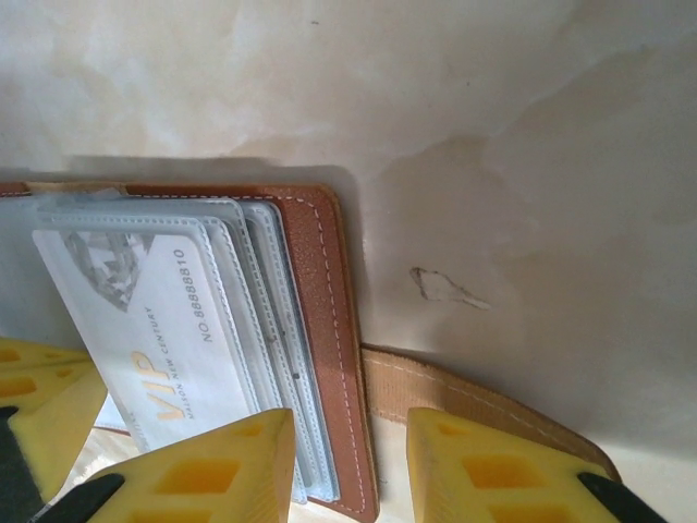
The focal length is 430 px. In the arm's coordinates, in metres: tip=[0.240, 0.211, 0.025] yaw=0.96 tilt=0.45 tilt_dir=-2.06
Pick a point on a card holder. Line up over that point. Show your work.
Card holder: at (320, 305)
Going straight down, the gripper lands at: (376, 384)
Error right in the image ≈ -0.013 m
Error up in the image ≈ 0.022 m
Image right, in the arm's axes = (cos(yaw), sin(yaw)) = (cos(0.96), sin(0.96)) = (0.574, 0.819)
Image up, in the arm's axes = (-sin(yaw), cos(yaw)) = (-0.819, 0.574)
Move = error right × image right + error up × image up = -0.013 × (0.574, 0.819) + 0.022 × (-0.819, 0.574) = (-0.025, 0.002) m
Target = tip + move = (0.240, 0.211) + (-0.025, 0.002) = (0.215, 0.213) m
Length of the move = √((-0.025)² + 0.002²) = 0.025 m
Already lined up (within 0.02 m)? 0.025 ≥ 0.02, so no
